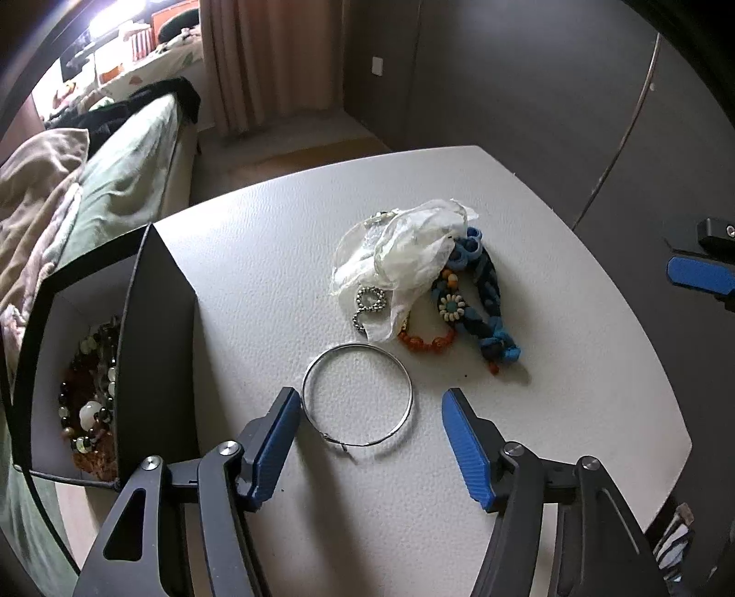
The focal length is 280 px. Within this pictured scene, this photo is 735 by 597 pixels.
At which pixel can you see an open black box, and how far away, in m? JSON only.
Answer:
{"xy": [151, 331], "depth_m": 0.091}

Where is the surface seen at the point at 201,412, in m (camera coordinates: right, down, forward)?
(-0.082, 0.045, 0.114)

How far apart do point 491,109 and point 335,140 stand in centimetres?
79.2

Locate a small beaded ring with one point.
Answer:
[369,300]

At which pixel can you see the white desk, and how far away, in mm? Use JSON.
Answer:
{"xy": [574, 413], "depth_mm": 118}

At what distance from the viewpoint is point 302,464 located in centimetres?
10.8

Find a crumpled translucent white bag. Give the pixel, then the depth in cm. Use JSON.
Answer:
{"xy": [404, 257], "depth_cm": 12.6}

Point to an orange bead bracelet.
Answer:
(424, 346)

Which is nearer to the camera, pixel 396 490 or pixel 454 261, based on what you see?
pixel 396 490

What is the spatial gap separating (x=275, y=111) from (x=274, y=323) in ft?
4.951

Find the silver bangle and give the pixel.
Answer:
(358, 395)

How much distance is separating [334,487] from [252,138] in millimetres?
1525

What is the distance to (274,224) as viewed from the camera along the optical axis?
0.177 m

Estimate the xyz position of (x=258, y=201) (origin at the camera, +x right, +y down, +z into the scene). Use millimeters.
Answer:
(-84, -89, 190)

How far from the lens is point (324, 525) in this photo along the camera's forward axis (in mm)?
94

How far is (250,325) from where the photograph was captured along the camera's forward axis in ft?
0.458

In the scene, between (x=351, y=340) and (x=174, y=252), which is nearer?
(x=351, y=340)

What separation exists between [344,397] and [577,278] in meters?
0.178

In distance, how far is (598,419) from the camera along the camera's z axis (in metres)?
0.115

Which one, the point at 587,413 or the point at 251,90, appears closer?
the point at 587,413

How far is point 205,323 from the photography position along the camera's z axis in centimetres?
13.9

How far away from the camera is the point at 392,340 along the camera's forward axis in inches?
5.47

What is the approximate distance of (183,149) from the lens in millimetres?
688
